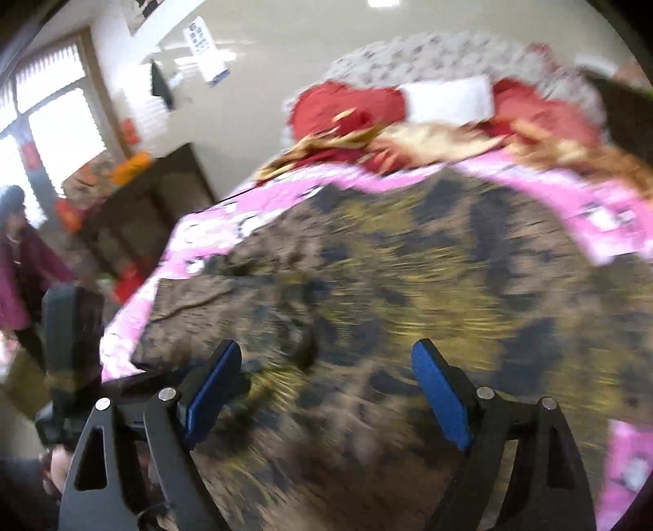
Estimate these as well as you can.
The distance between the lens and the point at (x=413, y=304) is 19 cm.
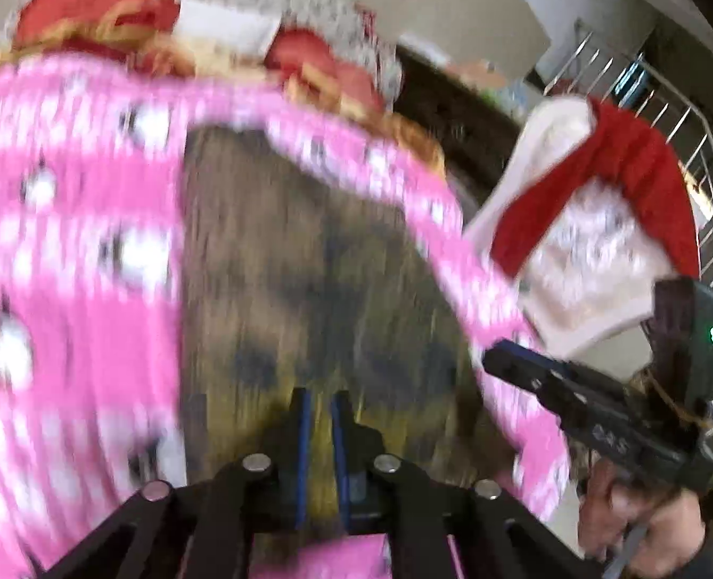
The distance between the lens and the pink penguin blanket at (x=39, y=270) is 12 cm.
